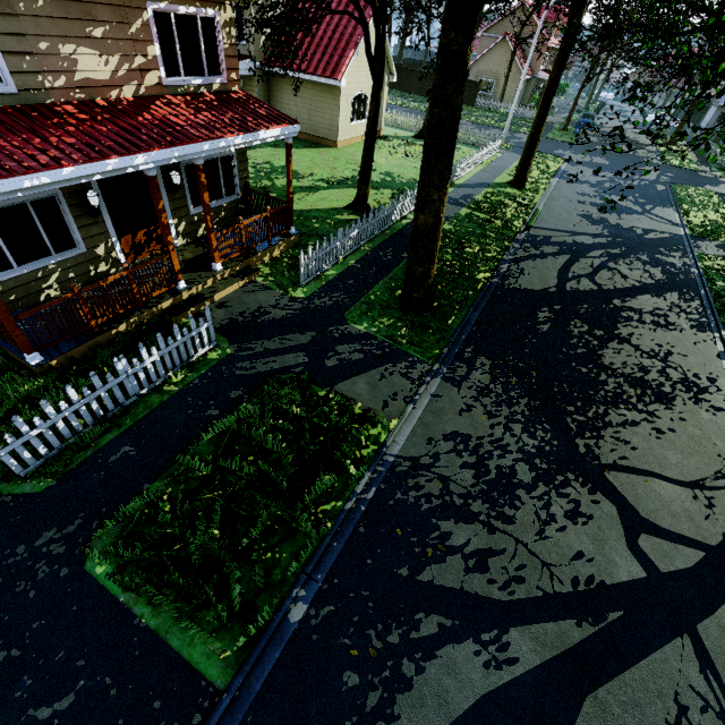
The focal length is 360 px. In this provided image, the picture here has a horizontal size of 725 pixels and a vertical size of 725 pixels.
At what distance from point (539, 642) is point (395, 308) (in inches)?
303

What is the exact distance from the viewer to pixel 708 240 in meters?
17.6

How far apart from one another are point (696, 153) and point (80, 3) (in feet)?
164

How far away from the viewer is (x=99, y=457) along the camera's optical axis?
6.06 metres

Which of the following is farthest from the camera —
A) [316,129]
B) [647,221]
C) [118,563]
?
[316,129]

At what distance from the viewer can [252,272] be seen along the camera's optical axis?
1026 centimetres

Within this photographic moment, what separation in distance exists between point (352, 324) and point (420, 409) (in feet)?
9.98

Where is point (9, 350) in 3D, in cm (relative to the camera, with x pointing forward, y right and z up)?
(691, -672, 23)

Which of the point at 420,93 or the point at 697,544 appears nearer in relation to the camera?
the point at 697,544

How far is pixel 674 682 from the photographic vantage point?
4785mm

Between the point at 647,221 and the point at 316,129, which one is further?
the point at 316,129

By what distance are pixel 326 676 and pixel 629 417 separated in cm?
799

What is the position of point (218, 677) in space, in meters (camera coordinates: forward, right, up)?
(4.34, -1.73, -3.78)

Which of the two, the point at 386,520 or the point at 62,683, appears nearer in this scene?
the point at 62,683

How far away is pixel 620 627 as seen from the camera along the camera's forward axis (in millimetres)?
5180

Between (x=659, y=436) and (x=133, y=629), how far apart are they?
10126mm

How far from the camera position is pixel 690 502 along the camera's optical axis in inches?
268

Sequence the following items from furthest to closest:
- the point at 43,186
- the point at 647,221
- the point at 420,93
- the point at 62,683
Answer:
the point at 420,93 → the point at 647,221 → the point at 43,186 → the point at 62,683

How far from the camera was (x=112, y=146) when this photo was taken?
6.54 metres

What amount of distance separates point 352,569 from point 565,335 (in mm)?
8682

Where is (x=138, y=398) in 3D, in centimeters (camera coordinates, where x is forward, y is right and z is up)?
(688, -425, -68)

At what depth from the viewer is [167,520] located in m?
5.48

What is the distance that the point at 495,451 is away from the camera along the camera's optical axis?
7.18 metres
